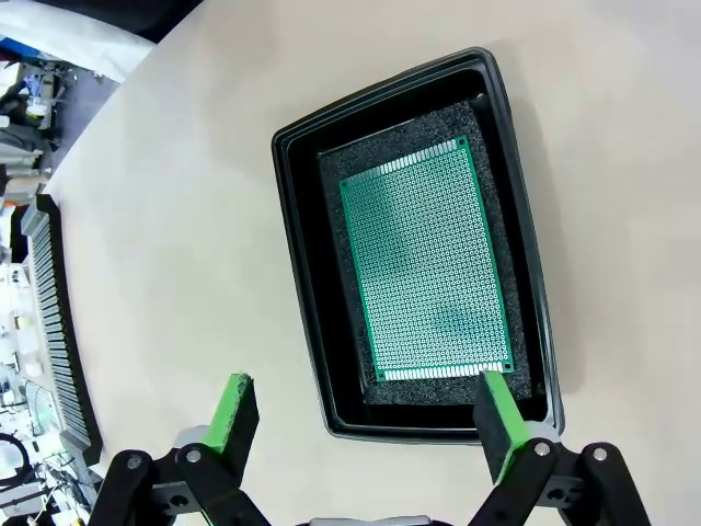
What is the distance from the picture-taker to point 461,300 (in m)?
0.196

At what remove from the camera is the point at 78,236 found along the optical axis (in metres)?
0.498

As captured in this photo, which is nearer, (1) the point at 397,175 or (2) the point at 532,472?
(2) the point at 532,472

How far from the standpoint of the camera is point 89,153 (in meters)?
0.459

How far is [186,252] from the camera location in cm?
33.3

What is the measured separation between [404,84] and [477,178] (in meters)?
0.059

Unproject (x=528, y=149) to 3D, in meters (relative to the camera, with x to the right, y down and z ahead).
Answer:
(0.089, -0.062, 0.179)

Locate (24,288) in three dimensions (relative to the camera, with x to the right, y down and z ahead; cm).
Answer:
(-143.3, 7.5, 129.5)

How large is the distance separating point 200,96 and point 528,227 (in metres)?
0.293

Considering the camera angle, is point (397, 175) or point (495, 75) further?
point (397, 175)

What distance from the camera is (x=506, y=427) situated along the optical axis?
99mm

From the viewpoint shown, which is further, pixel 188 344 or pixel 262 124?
pixel 188 344

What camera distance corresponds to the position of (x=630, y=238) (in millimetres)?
156

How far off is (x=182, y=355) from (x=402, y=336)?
24.3 centimetres

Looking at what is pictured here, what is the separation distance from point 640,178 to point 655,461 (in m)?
0.150

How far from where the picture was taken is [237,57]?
0.926 feet

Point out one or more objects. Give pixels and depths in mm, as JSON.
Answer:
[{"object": "PCB", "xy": [425, 263], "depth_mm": 205}, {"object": "black tray", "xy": [301, 274], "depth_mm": 227}]

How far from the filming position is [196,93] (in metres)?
0.313
